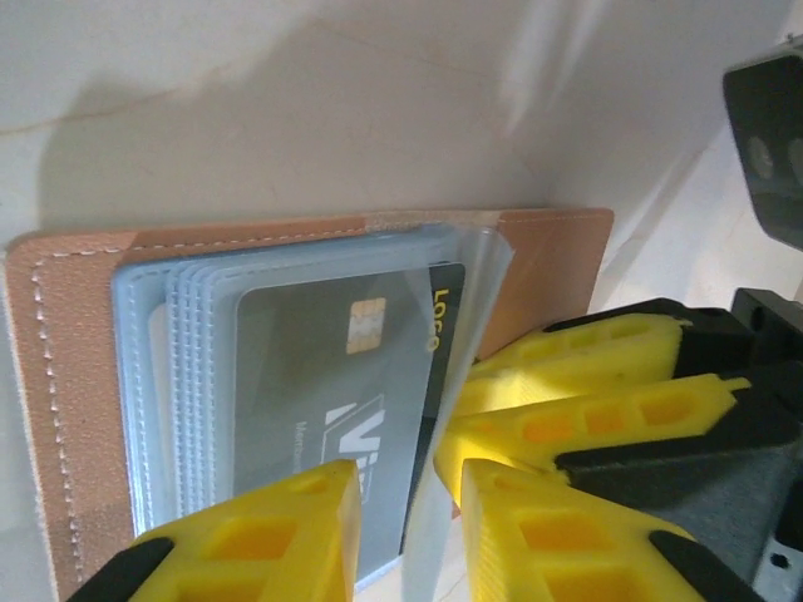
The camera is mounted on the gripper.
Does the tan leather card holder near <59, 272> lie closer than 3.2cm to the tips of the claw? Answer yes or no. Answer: No.
